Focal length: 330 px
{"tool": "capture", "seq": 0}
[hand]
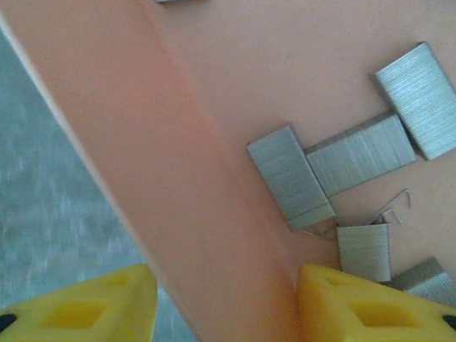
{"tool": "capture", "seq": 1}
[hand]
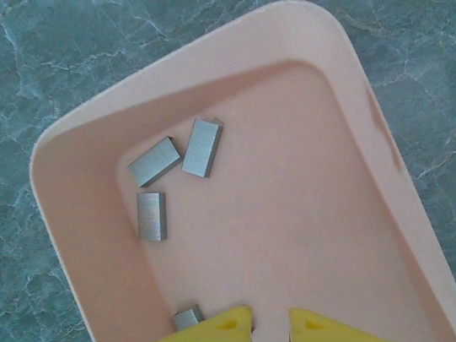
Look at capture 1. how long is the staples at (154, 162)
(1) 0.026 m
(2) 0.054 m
1
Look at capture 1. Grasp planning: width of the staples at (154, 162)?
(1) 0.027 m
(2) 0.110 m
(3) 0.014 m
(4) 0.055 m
3
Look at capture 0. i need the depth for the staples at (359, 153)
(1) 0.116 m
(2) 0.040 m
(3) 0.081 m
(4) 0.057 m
3
